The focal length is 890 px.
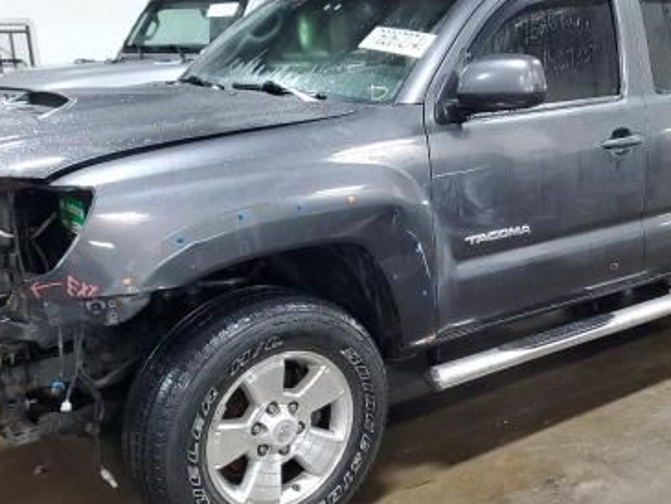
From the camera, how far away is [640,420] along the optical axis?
3574 millimetres

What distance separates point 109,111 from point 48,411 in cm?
96

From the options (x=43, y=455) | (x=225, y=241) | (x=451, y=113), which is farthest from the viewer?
(x=43, y=455)

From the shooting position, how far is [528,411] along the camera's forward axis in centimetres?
372

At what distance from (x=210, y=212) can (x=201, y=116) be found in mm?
464

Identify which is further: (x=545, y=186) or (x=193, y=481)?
(x=545, y=186)

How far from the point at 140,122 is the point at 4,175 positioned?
1.67ft

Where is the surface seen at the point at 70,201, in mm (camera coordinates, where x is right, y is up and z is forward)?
(-704, 135, 2451)

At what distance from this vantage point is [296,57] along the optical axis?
11.3ft

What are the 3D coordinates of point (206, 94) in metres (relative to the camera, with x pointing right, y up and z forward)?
(-0.45, 0.56, 3.22)

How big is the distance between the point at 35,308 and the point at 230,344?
52cm

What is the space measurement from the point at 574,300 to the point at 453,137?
0.94m

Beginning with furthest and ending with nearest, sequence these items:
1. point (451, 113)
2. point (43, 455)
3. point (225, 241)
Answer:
point (43, 455)
point (451, 113)
point (225, 241)

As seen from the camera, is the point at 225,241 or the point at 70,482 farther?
the point at 70,482

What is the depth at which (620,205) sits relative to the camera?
3375 millimetres

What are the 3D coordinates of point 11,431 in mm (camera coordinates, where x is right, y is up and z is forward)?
(-926, -516, 2649)

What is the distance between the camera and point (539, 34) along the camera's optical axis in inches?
127

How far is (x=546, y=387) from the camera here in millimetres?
3962

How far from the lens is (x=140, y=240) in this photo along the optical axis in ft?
7.70

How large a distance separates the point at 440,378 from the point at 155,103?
4.39ft

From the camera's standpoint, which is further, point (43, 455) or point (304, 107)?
point (43, 455)

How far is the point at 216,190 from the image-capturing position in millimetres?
2462

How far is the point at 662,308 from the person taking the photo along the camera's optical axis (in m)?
3.68
